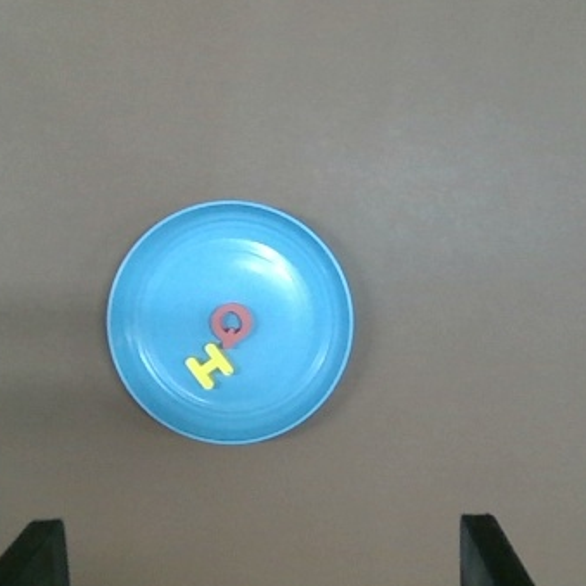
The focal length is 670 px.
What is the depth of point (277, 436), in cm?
56.8
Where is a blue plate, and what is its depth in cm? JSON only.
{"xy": [230, 298], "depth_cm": 55.4}
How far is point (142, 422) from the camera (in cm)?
56.7
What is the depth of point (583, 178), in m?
0.561
